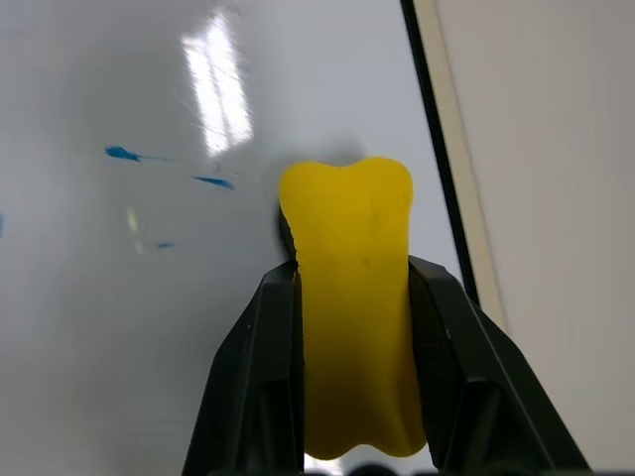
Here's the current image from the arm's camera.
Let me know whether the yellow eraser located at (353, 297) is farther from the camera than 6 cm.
Yes.
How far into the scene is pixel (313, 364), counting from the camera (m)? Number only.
0.083
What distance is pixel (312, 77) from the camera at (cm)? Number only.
10.8
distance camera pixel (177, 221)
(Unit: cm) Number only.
10.1
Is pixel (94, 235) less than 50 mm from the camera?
No.
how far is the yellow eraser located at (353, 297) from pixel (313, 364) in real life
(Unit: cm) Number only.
1.6
